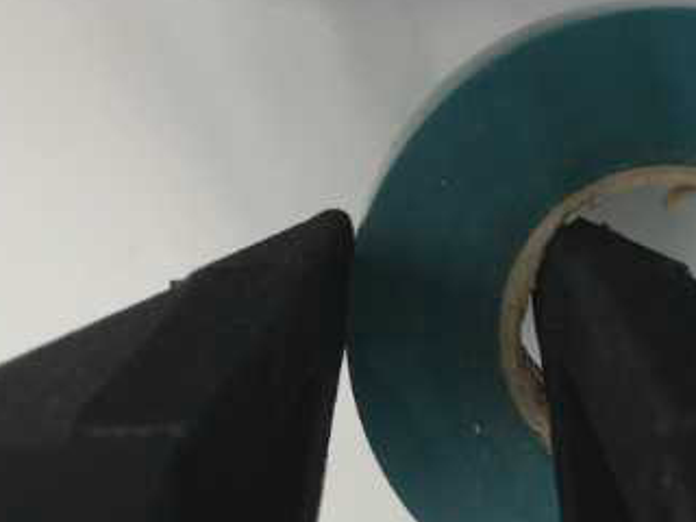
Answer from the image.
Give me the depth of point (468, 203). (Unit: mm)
~143 millimetres
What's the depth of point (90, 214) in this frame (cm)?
~19.0 centimetres
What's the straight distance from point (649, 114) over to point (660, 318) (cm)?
~3.4 centimetres
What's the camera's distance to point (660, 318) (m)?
~0.113 metres
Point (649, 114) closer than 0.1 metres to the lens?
no
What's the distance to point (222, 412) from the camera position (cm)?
~10.4 centimetres
